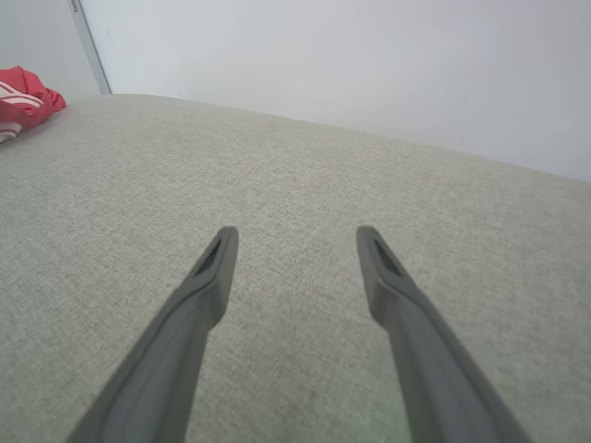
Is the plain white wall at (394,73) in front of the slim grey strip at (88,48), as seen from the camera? yes
